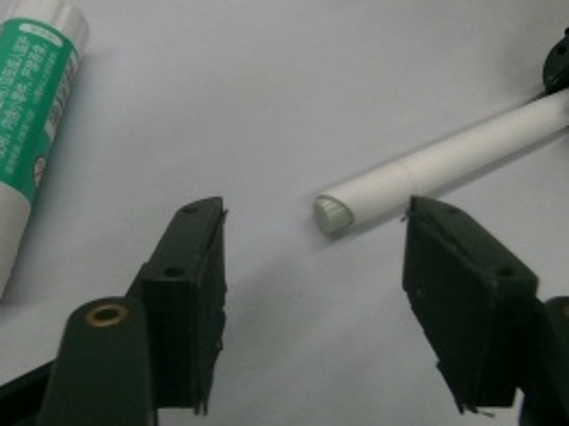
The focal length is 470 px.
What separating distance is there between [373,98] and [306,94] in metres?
0.024

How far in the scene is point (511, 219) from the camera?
149 mm

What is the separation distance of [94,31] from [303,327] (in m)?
0.134

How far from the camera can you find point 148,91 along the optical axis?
0.161 m

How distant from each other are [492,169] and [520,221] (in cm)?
2.0

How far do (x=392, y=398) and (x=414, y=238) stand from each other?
0.049 metres

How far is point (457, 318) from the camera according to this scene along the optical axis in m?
0.080

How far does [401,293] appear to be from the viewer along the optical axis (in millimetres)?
134

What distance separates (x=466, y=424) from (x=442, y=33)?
0.478 ft

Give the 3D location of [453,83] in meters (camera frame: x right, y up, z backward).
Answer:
(0.063, 0.049, -0.177)

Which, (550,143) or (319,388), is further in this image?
(550,143)

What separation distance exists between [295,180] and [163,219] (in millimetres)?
42

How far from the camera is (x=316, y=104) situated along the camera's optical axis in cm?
16.5

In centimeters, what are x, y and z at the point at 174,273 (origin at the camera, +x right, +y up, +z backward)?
(-1.8, -1.0, -7.4)

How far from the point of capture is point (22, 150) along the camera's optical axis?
121mm

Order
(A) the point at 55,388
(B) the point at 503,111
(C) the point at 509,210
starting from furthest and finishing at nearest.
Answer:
(B) the point at 503,111 → (C) the point at 509,210 → (A) the point at 55,388

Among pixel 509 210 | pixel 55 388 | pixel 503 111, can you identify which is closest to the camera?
pixel 55 388

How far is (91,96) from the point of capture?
6.23 inches

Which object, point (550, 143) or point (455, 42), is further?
point (455, 42)

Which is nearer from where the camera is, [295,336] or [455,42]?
[295,336]

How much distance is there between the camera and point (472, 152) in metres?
0.148

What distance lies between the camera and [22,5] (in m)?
0.142

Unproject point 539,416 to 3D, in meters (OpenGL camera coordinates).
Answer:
(0.036, -0.029, -0.068)
